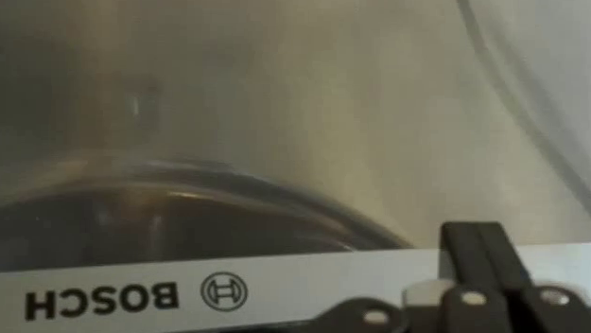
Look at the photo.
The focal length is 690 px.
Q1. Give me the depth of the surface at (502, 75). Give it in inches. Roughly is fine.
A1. 12 in.

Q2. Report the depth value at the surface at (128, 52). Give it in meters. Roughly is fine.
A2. 0.26 m.

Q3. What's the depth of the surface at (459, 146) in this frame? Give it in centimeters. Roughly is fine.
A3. 26 cm.

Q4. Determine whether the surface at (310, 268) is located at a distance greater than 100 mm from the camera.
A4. Yes.

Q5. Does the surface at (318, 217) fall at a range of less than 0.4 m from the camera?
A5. Yes.

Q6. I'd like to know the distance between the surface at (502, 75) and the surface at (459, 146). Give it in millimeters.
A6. 63 mm.

